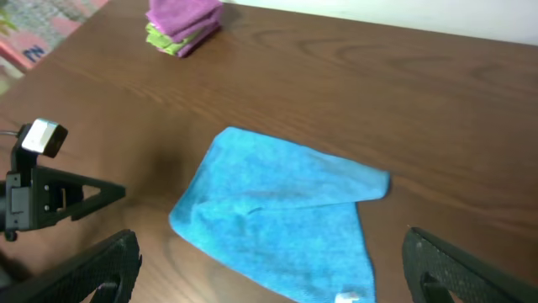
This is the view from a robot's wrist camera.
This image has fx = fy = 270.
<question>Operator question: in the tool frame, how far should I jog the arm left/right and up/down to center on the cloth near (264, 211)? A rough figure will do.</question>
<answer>It's 1 centimetre left and 19 centimetres down.</answer>
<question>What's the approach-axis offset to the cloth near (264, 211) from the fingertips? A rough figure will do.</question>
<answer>27 centimetres ahead.</answer>
